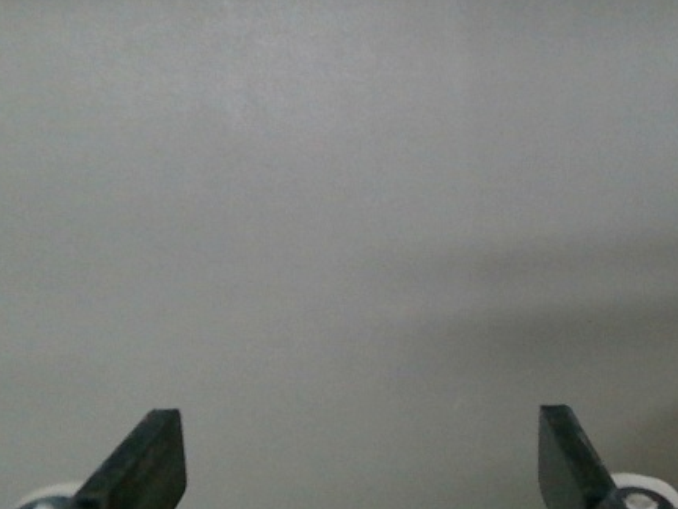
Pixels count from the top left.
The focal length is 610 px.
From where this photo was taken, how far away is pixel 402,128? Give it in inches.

Close to 22 in.

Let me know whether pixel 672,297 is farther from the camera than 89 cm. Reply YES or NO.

NO

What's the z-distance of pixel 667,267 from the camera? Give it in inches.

It's 22 in away.

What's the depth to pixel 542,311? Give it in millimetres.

Approximately 577 mm.

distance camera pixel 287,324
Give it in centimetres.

The camera is 61 cm from pixel 287,324.

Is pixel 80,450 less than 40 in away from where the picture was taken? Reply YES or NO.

YES

